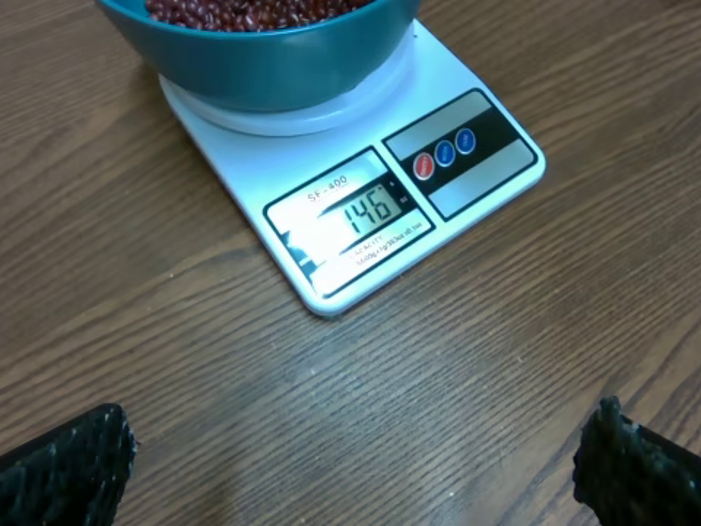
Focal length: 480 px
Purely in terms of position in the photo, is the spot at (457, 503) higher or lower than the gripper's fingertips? Lower.
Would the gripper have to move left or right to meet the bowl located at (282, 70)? Left.
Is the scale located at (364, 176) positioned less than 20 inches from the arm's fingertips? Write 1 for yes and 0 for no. 1
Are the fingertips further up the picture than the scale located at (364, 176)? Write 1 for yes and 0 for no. 0.
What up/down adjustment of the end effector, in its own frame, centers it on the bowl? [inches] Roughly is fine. Up 2 inches.
